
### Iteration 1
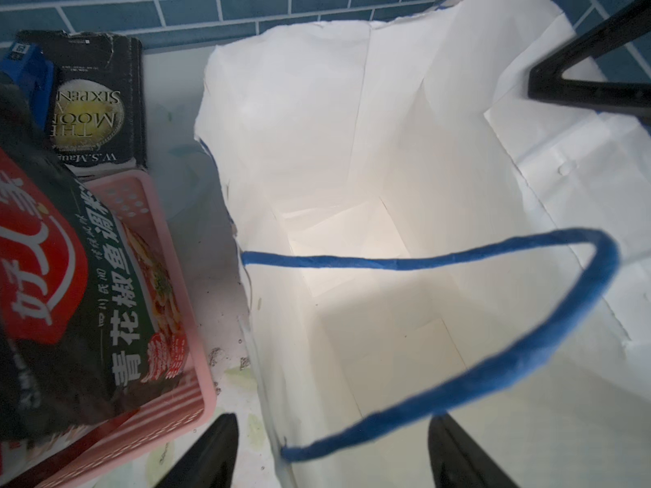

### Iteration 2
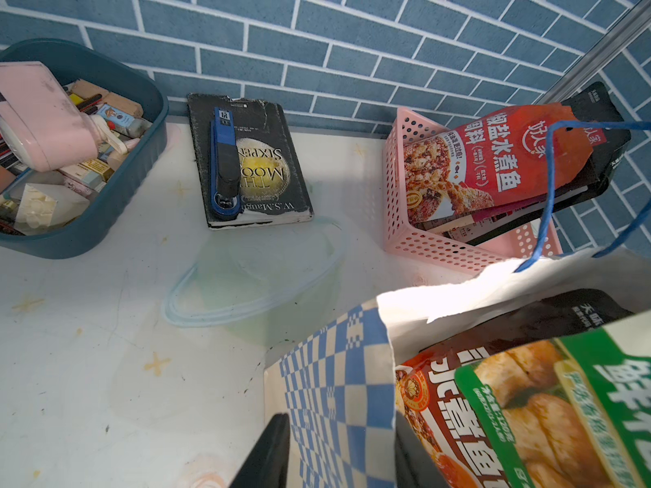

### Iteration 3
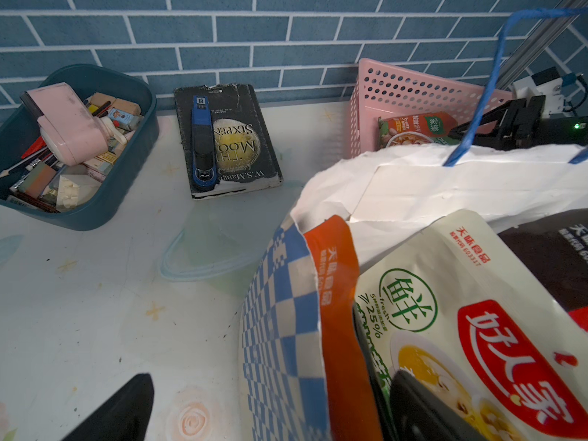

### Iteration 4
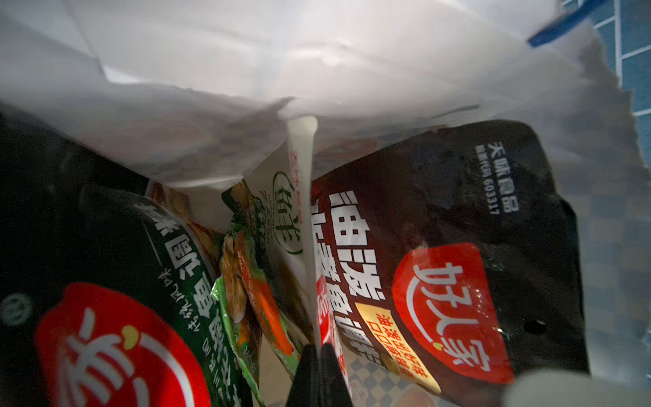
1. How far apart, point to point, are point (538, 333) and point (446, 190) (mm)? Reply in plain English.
It comes to 67 millimetres.
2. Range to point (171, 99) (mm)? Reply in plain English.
I'd say 74 millimetres.
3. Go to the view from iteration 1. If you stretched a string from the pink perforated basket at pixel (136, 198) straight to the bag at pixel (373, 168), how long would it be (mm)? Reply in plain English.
The distance is about 264 millimetres.
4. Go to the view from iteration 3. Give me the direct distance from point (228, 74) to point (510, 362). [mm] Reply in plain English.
approx 504 millimetres
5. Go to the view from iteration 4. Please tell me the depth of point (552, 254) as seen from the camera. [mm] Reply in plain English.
The camera is 86 millimetres from point (552, 254).
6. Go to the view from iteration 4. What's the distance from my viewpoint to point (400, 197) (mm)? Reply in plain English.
The depth is 108 millimetres.
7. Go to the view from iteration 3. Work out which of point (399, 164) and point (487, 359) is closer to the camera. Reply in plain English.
Pretty sure it's point (399, 164).
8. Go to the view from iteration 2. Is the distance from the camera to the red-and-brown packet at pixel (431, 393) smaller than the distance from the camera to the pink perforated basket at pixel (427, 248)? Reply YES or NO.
YES
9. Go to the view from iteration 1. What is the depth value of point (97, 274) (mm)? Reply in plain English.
About 177 millimetres from the camera.
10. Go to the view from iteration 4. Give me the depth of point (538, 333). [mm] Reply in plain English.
That's 94 millimetres.
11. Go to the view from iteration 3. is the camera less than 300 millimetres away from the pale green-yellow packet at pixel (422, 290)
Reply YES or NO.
YES
